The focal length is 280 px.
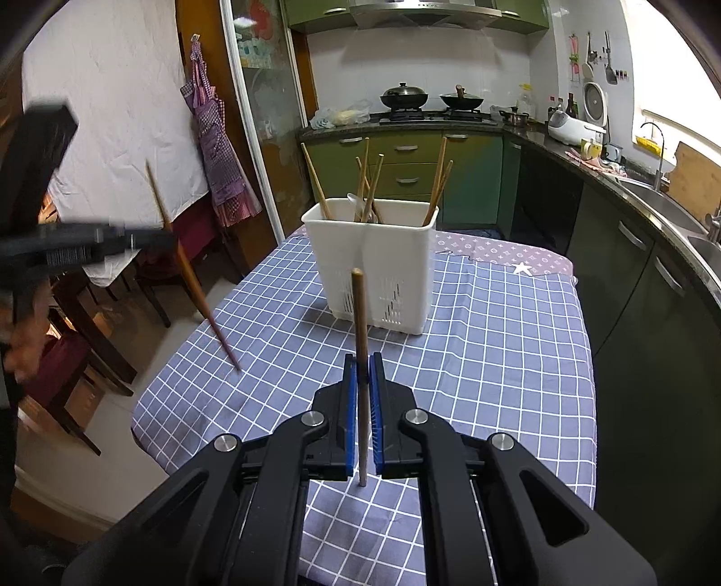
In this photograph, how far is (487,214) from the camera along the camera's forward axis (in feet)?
5.70

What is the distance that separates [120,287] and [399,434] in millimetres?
3158

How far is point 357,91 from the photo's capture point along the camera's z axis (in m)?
1.70

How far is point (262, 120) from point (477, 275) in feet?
4.24

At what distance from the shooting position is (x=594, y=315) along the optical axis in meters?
0.69

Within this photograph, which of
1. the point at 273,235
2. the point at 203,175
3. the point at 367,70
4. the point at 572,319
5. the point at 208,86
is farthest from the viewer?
the point at 367,70

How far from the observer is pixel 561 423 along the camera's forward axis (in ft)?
0.73

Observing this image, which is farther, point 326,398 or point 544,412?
point 544,412

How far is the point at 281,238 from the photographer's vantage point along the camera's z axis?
138.9 centimetres

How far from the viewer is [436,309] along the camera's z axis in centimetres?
38.6

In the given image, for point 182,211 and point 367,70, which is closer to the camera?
point 182,211

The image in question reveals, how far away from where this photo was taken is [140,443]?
10.17 inches

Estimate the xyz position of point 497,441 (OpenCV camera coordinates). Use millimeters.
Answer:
(39, 40, 62)

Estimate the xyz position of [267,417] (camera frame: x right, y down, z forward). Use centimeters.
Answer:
(-10.6, 14.0, 29.1)

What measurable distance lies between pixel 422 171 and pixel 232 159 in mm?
1137

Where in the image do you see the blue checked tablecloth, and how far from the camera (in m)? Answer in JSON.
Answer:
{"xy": [495, 352], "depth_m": 0.314}

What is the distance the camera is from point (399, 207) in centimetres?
30.2

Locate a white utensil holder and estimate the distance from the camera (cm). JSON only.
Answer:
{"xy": [376, 261], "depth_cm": 29.4}

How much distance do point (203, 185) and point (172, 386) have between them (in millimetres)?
1182
